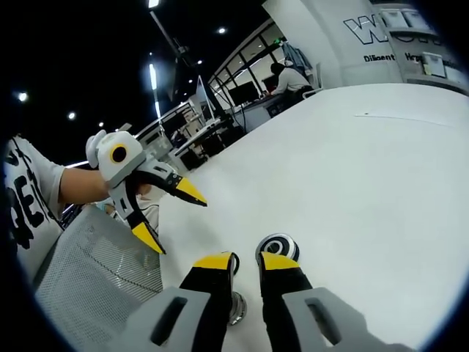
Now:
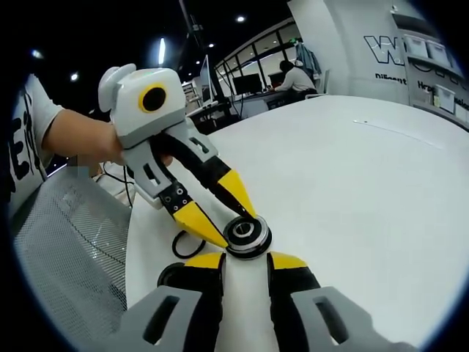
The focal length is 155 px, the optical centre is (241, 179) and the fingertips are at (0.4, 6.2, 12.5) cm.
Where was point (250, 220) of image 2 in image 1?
[277, 238]
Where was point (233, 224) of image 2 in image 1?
[263, 245]
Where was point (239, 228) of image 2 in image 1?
[269, 248]
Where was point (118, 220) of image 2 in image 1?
[140, 248]
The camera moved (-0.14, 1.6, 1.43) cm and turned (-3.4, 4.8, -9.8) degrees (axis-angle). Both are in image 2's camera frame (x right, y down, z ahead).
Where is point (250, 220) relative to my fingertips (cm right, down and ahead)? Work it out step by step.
Same point in image 1: (277, 238)
Lens distortion: too large to triangulate
Depth ≈ 13.5 cm
Right of the camera = (x − centre x) × depth ÷ focal length = (250 − 241) × 13.5 ÷ 155 = 0.8 cm
Down from the camera = (y − centre y) × depth ÷ focal length = (220 − 179) × 13.5 ÷ 155 = 3.6 cm
Offset = (right, down, depth) − fingertips = (0.8, 3.6, 13.5) − (0.4, 6.2, 12.5) = (0.4, -2.6, 1.0) cm
Between the fingers? no
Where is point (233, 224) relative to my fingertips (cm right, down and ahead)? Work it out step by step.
Same point in image 1: (263, 245)
Lens distortion: too large to triangulate
Depth ≈ 13.9 cm
Right of the camera = (x − centre x) × depth ÷ focal length = (233 − 241) × 13.9 ÷ 155 = -0.7 cm
Down from the camera = (y − centre y) × depth ÷ focal length = (224 − 179) × 13.9 ÷ 155 = 4.0 cm
Offset = (right, down, depth) − fingertips = (-0.7, 4.0, 13.9) − (0.4, 6.2, 12.5) = (-1.1, -2.2, 1.4) cm
Between the fingers? no
